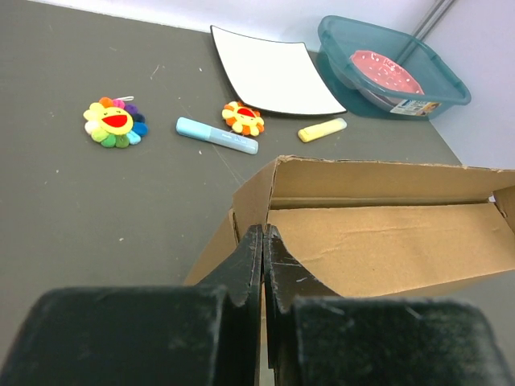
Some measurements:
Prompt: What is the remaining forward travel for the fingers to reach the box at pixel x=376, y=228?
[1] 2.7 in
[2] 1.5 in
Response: [2] 1.5 in

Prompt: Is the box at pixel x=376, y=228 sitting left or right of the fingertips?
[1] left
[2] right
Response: [2] right

